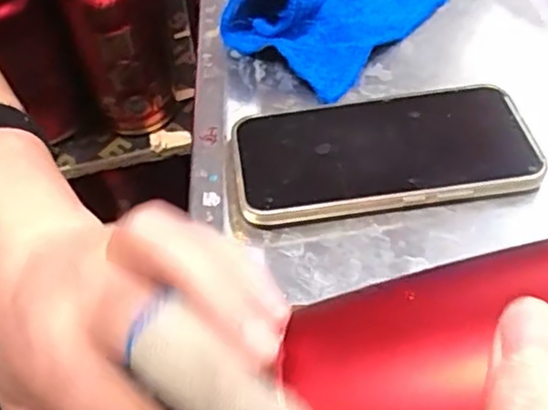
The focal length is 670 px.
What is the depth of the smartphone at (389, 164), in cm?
36.1
